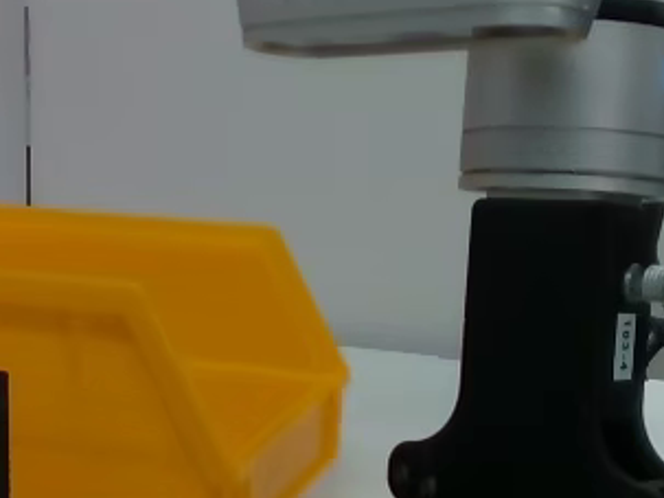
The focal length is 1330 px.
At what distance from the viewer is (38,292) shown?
0.438m

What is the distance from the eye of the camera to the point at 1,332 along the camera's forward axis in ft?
1.475

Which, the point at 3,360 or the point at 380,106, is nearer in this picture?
the point at 3,360

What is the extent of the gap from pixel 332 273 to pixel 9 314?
44.9cm

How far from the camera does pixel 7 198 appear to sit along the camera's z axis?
0.887 m

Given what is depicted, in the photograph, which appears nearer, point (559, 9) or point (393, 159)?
point (559, 9)

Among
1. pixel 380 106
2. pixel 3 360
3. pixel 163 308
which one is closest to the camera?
pixel 3 360

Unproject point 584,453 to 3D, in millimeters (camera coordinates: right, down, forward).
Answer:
(59, 48, 316)

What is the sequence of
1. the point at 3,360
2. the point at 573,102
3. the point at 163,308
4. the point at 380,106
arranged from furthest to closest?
the point at 380,106 > the point at 163,308 > the point at 3,360 > the point at 573,102

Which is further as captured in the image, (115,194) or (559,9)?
(115,194)

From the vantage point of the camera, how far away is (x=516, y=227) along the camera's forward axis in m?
0.319

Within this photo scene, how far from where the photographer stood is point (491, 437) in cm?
32.8

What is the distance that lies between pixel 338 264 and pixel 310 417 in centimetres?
36.9

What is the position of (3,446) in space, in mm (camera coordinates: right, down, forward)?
(-89, 54, 358)

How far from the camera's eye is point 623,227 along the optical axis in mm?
314

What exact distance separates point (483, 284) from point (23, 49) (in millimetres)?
632

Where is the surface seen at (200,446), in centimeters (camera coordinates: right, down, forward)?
(-4.3, 6.5, 43.5)

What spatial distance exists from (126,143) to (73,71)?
0.195ft

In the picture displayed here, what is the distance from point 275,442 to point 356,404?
10.37 inches

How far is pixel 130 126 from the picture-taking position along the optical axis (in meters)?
0.894

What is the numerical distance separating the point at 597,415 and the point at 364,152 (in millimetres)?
558

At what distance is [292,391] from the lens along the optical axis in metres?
0.550

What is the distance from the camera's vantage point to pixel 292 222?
882 millimetres
